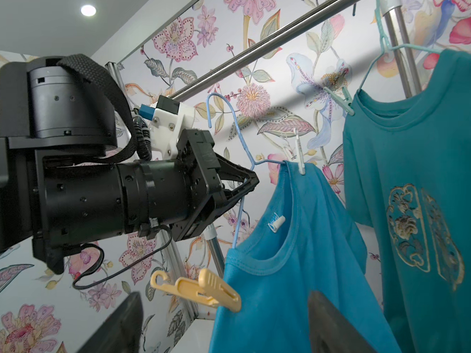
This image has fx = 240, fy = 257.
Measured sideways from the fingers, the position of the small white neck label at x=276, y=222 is 6.2 centimeters to the right.
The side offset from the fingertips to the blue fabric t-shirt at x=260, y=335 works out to 3.0 centimeters to the right.
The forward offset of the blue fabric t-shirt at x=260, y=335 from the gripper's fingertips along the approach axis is 6.1 centimeters.
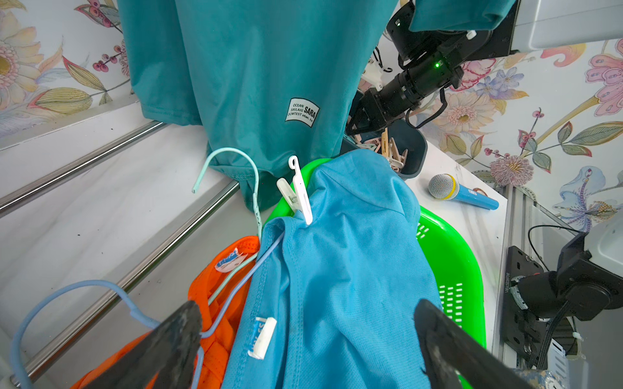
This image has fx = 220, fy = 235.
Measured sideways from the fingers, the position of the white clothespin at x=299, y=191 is 1.0 centimeters to the left.
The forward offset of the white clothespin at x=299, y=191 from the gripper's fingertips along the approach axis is 14.5 centimeters.
